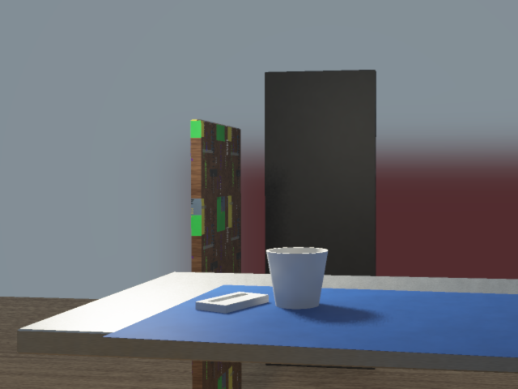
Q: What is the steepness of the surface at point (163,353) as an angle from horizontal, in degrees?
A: 88
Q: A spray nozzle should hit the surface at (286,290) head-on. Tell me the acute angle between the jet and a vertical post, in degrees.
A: 80
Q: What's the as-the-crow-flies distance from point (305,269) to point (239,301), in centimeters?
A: 10.1
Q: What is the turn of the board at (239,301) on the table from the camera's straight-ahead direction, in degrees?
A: 36
